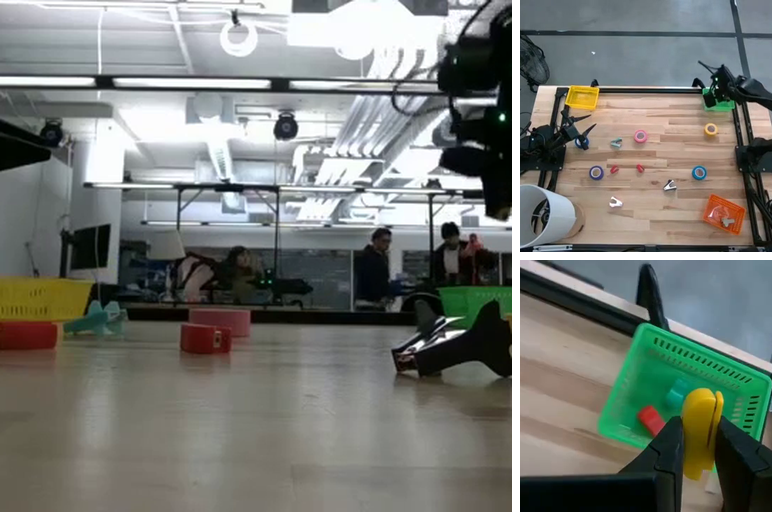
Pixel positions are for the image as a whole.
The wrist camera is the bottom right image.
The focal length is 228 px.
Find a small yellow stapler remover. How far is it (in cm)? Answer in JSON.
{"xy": [700, 419], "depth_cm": 10.1}
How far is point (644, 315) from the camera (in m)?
0.275
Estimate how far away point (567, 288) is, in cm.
25.5
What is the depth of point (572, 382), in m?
0.249
